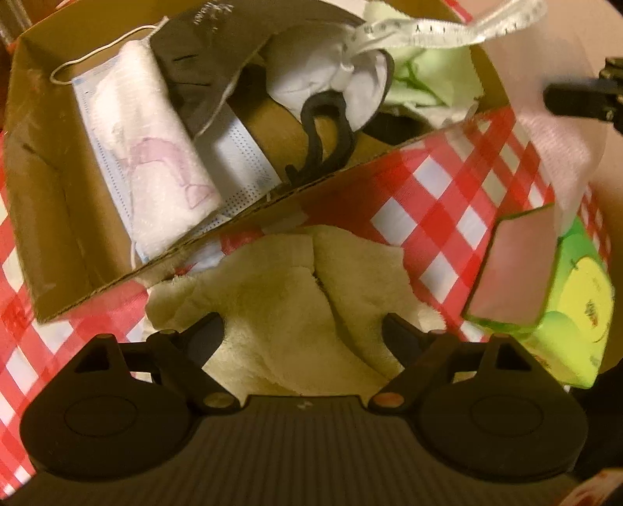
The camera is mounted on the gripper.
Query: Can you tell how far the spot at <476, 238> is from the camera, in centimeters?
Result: 20.2 cm
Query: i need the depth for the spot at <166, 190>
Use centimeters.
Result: 10.8 cm
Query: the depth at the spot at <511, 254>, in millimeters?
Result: 173 mm
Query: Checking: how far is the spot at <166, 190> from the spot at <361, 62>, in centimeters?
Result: 10.3 cm
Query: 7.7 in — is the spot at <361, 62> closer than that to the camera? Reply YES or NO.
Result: YES
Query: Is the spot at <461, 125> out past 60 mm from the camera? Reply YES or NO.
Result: YES
